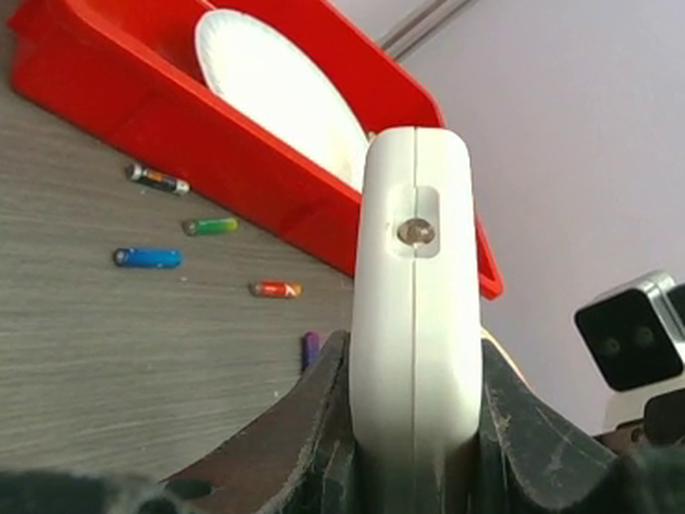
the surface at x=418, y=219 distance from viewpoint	10.2 cm
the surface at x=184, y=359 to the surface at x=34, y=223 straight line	10.6 cm
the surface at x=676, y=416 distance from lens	24.6 cm
